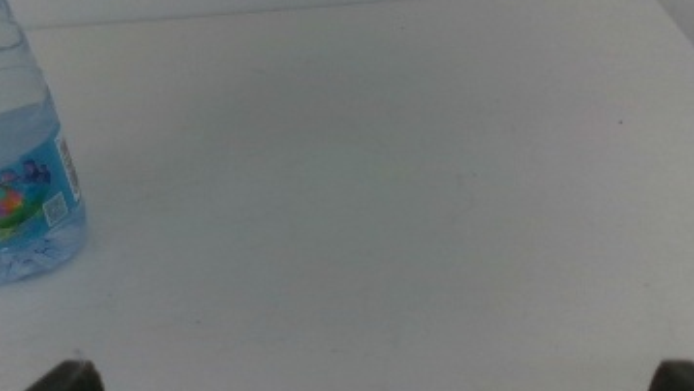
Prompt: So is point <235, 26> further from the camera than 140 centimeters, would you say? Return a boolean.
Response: false

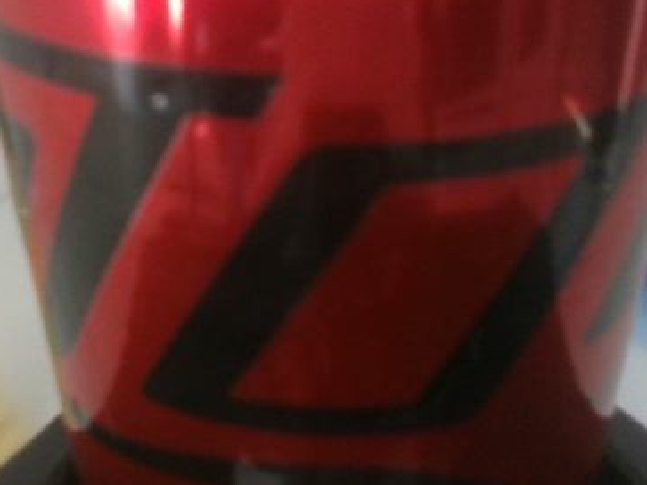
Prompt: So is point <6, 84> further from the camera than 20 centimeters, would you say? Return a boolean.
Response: false

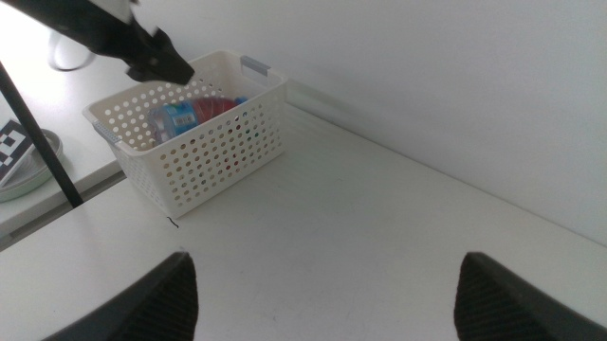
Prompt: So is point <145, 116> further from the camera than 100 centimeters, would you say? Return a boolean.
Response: false

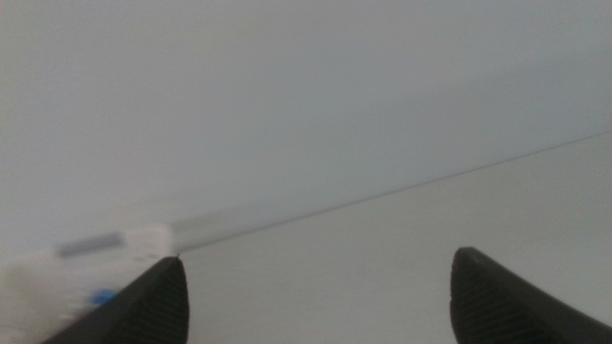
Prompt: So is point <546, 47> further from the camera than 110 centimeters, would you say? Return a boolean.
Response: false

